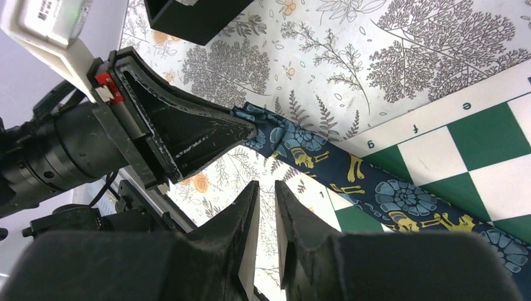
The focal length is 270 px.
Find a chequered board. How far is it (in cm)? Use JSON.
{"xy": [452, 147], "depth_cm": 20.0}
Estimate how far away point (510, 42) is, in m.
0.179
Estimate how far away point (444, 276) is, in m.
0.031
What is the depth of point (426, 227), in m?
0.201
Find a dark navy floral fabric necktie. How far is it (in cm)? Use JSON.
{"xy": [404, 207], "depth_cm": 20.9}
